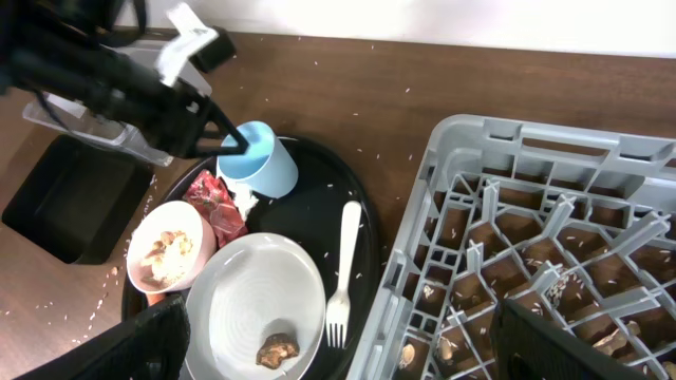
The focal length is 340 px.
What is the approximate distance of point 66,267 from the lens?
55.7 centimetres

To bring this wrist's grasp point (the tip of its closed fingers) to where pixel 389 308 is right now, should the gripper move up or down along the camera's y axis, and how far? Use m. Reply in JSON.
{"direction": "down", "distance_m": 0.060}

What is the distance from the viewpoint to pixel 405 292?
34.4cm

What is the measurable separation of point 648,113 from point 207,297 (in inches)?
20.85

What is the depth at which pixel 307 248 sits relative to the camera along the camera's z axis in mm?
413

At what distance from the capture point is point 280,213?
17.61 inches

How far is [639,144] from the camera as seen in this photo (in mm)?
250

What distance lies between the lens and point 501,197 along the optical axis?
0.35m

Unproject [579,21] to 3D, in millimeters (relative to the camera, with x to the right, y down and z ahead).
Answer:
(267, -183, 370)

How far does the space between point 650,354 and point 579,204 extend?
12.9cm

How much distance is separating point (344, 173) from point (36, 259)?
578 millimetres

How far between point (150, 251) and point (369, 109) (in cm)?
35.5

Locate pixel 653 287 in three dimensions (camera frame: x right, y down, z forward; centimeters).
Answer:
(25.4, 7.8, 27.1)

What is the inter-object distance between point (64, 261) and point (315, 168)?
1.362 feet

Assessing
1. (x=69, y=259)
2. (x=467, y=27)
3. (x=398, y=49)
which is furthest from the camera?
(x=69, y=259)

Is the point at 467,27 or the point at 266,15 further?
the point at 266,15

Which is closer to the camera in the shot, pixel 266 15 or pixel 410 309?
pixel 410 309

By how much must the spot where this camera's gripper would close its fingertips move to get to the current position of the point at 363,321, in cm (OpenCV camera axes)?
(2.9, 9.9, 25.2)

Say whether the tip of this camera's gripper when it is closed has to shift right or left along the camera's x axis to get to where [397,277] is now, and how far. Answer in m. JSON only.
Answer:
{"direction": "right", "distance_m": 0.052}

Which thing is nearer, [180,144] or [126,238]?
[180,144]

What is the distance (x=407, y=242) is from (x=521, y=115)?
23.2 cm

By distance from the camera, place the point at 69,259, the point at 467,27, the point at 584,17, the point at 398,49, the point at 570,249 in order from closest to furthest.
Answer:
1. the point at 570,249
2. the point at 584,17
3. the point at 467,27
4. the point at 398,49
5. the point at 69,259

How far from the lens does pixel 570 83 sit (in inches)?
15.17

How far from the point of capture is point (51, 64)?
25.8 centimetres

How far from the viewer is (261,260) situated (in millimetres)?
425

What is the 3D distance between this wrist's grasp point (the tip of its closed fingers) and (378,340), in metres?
0.19

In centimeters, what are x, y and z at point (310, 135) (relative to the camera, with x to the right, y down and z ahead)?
(-3.6, -7.6, 48.9)
